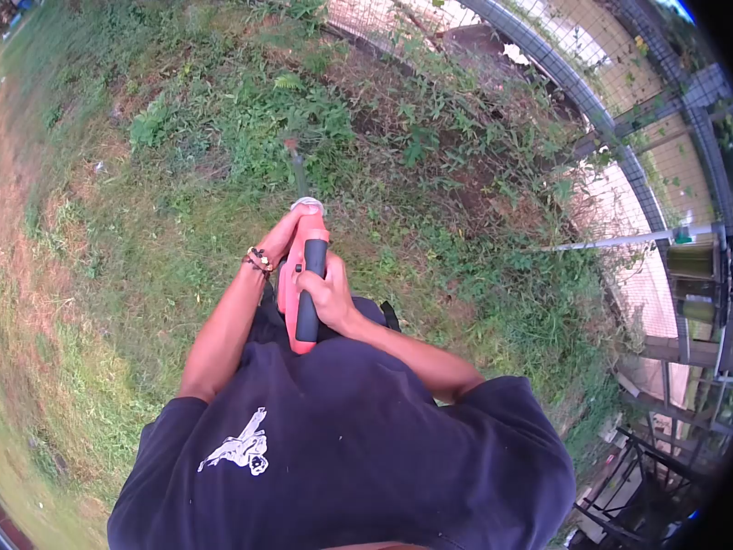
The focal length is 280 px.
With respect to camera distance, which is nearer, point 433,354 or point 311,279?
point 311,279

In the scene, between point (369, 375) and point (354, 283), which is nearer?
point (369, 375)

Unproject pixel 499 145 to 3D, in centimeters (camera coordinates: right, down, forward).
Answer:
(52.1, -48.1, 90.6)

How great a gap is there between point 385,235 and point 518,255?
25.49 inches

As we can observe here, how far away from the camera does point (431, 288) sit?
1.38m

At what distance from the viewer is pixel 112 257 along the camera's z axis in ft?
3.57

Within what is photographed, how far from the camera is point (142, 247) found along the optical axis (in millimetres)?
1118

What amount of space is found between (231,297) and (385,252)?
3.344 ft

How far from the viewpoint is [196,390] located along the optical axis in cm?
29.4

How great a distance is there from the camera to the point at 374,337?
1.224 feet

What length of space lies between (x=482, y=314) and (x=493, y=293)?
0.13 meters

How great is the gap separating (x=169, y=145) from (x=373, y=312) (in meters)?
1.37

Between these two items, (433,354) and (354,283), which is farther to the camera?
(354,283)

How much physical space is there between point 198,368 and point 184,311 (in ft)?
3.60

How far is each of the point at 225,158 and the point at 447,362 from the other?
1326 millimetres

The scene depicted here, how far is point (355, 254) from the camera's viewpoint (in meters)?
1.33

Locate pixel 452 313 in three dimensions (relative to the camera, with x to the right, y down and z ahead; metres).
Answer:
(0.455, 0.203, 1.431)

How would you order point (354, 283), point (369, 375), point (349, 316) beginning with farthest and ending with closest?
point (354, 283) → point (349, 316) → point (369, 375)

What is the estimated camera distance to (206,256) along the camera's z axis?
117.1 cm

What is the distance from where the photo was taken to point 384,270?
53.52 inches

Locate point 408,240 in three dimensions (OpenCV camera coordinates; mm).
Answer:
(210, -168, 1379)

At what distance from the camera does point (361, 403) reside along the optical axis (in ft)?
0.79

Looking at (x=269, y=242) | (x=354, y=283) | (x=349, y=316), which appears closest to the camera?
(x=349, y=316)
